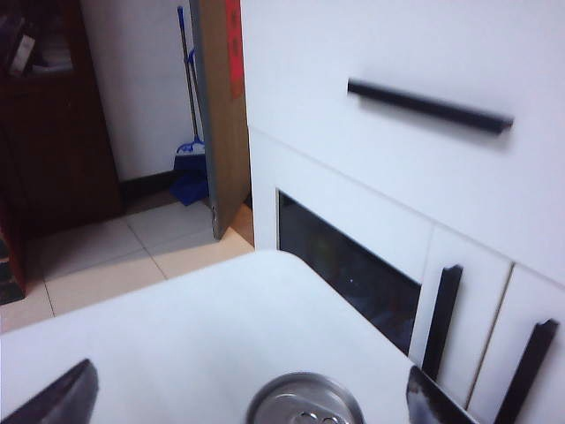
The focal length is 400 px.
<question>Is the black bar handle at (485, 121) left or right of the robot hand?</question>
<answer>right</answer>
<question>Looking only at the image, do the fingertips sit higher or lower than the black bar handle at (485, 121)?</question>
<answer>lower</answer>
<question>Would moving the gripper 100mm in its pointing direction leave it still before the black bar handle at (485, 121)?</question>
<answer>yes</answer>
